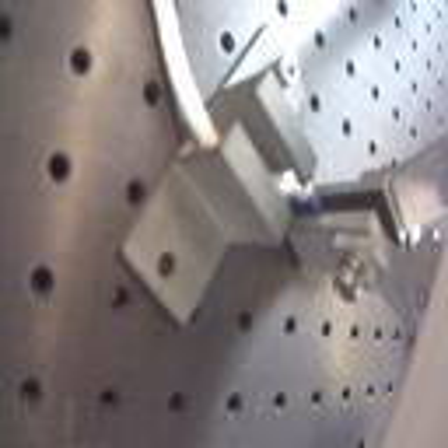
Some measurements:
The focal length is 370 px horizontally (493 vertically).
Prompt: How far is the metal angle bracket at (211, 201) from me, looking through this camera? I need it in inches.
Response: Around 4 inches.

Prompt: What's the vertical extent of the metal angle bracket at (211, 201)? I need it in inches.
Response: Around 1 inch.

